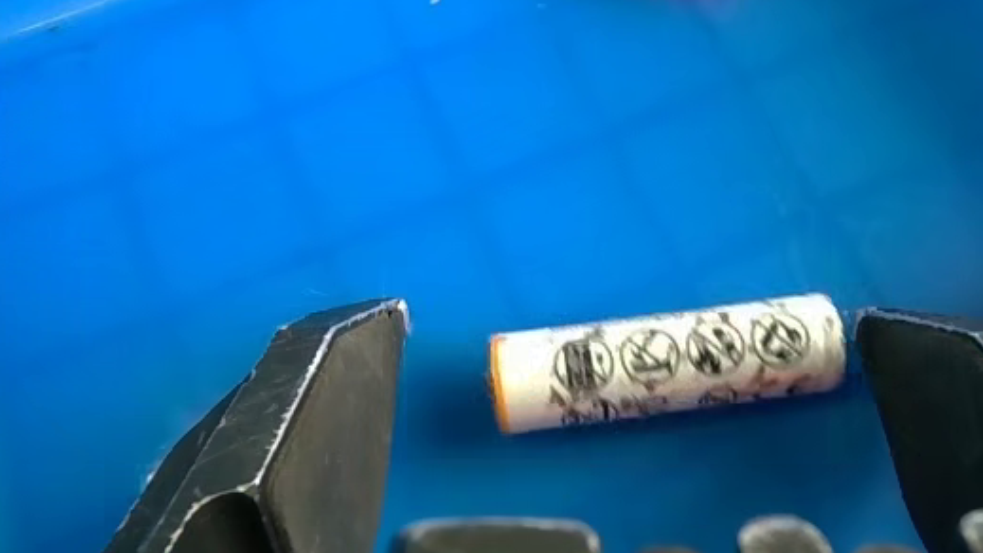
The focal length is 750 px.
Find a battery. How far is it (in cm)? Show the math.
Position in the image: (665, 362)
Edges: (492, 385), (845, 340)
Size in the image = sqrt((845 - 492)^2 + (385 - 340)^2) = 356 px
Real size: about 4.9 cm
Distance from the camera = focal length * real size / size in the image = 750 * 4.9 / 356 = 10.3 cm
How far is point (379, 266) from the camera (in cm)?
12.1
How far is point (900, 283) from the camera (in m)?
0.117
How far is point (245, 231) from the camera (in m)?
0.123
